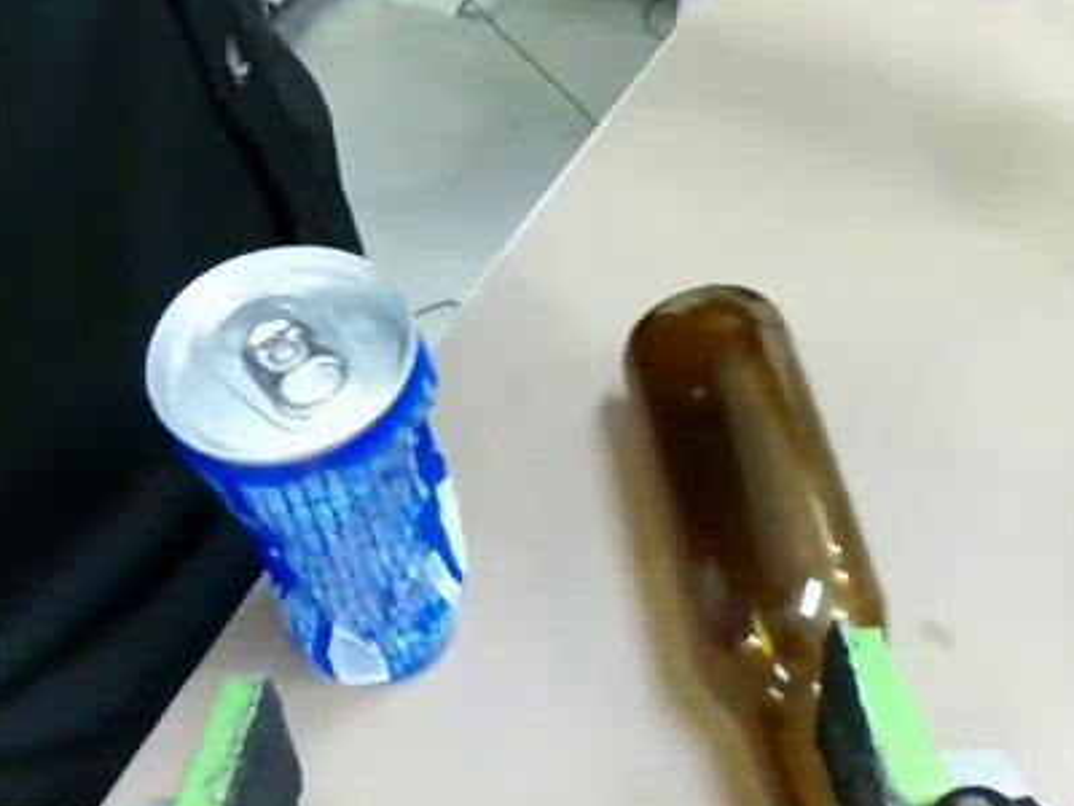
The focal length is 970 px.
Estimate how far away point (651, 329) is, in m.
0.285
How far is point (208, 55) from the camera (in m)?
0.262
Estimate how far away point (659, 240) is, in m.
0.366
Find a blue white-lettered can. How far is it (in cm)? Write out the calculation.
Position in the image: (294, 380)
Endpoints: (237, 516), (433, 400)
Size in the image = √((433 - 237)² + (516 - 400)²) = 228 px
Actual size ≈ 4.4 cm
Depth = focal length · actual size / size in the image = 970 · 4.4 / 228 = 18.7 cm
